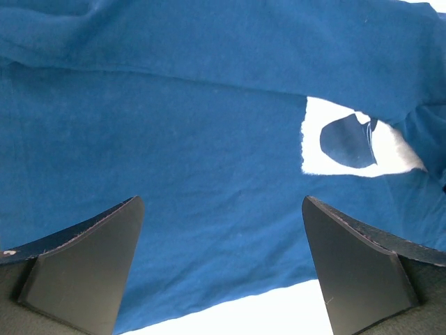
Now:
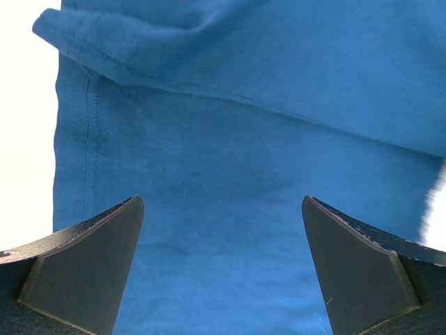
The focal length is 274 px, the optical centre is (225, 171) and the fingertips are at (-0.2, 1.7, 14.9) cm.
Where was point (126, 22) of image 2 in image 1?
[24, 14]
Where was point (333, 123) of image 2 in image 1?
[216, 80]
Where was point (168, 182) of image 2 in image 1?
[93, 147]
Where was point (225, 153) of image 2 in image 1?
[136, 115]
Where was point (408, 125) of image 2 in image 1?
[270, 74]
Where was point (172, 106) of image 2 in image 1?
[83, 82]
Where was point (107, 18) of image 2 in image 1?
[6, 11]
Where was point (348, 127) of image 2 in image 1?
[227, 81]
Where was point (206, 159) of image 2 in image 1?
[122, 123]
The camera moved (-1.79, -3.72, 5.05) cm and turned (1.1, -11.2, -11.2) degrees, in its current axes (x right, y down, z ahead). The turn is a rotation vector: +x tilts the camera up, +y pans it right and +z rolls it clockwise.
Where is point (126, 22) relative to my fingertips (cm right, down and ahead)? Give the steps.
Match in image 1: (24, 14)
Lens distortion: small
Corrected for the turn = (24, 14) rotated by (-1.1, 11.2, 11.2) degrees = (127, 9)
Shift in y = 9 - 22 = -13 px
Pixels from centre = 9 - 171 = -162 px
Depth = (focal length × move down - pixels from centre × move ahead) / shift = (274 × (-3.72) - (-162) × 5.05) / (-13) = (-1019.28 - (-818.1)) / (-13) = -201.18 / (-13) = 15.5 cm
Right of the camera = (x - centre x) × depth / focal length = (126 - 225) × 15.5 / 274 = -5.6 cm
Down from the camera = (y - centre y) × depth / focal length = (22 - 171) × 15.5 / 274 = -8.4 cm
Offset = (right, down, depth) - fingertips = (-5.6, -8.4, 15.5) - (-0.2, 1.7, 14.9) = (-5.4, -10.1, 0.6) cm
Between the fingers? no
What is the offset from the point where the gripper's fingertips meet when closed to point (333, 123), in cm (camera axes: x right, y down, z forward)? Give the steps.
Match in image 1: (216, 80)
Lens distortion: small
Corrected for the turn = (216, 80) rotated by (-1.1, 11.2, 11.2) degrees = (287, 89)
Shift in x = 287 - 333 = -46 px
Pixels from centre = 287 - 225 = 62 px
Depth = (focal length × move right - pixels from centre × move ahead) / shift = (274 × (-1.79) - 62 × 5.05) / (-46) = (-490.46 - 313.1) / (-46) = -803.56 / (-46) = 17.5 cm
Right of the camera = (x - centre x) × depth / focal length = (333 - 225) × 17.5 / 274 = 6.9 cm
Down from the camera = (y - centre y) × depth / focal length = (123 - 171) × 17.5 / 274 = -3.1 cm
Offset = (right, down, depth) - fingertips = (6.9, -3.1, 17.5) - (-0.2, 1.7, 14.9) = (7.1, -4.8, 2.6) cm
Between the fingers? no
